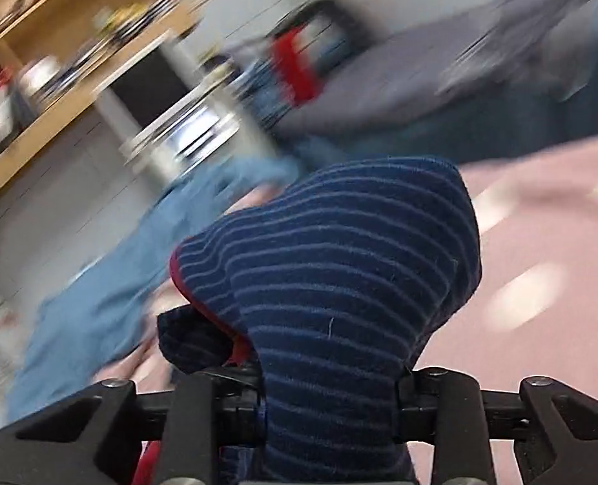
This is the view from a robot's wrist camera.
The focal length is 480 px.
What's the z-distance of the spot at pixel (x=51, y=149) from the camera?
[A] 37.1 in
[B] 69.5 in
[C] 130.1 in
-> B
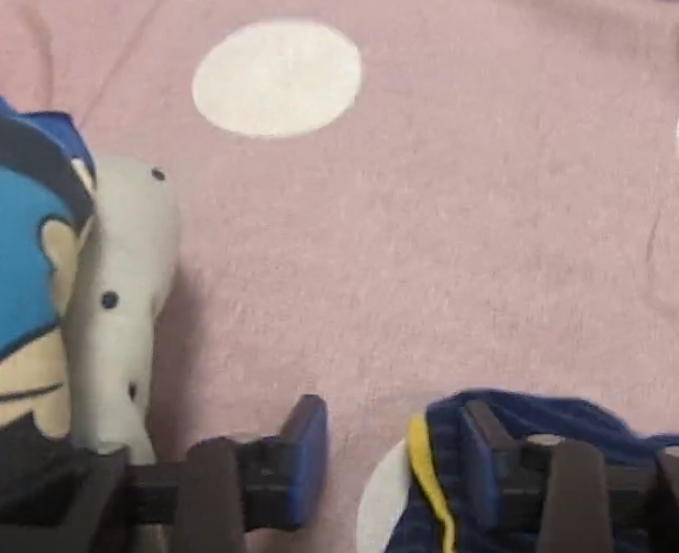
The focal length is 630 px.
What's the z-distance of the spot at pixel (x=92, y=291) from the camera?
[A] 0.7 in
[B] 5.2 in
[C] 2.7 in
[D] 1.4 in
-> B
